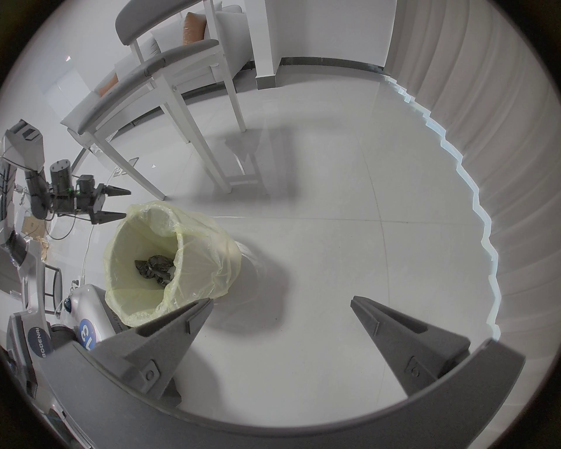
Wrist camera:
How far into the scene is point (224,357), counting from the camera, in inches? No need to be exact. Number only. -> 13
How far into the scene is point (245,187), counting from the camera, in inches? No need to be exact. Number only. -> 21
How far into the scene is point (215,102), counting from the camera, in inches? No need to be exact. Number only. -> 35
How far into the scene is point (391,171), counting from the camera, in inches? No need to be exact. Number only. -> 20
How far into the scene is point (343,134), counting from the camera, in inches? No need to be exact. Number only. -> 24
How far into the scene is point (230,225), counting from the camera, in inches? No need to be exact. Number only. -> 19
